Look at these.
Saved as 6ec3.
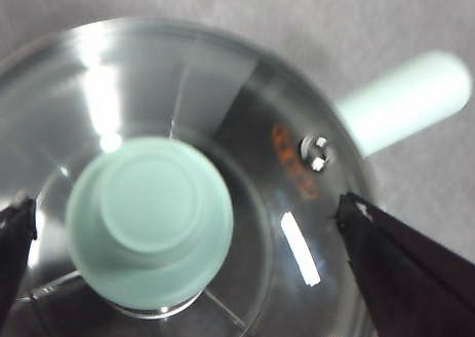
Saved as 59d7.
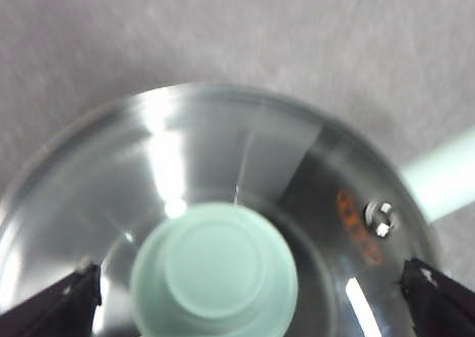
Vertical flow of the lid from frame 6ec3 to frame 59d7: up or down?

down

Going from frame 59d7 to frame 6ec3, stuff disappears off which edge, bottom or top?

top

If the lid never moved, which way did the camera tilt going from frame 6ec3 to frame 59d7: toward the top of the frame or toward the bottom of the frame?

toward the top of the frame

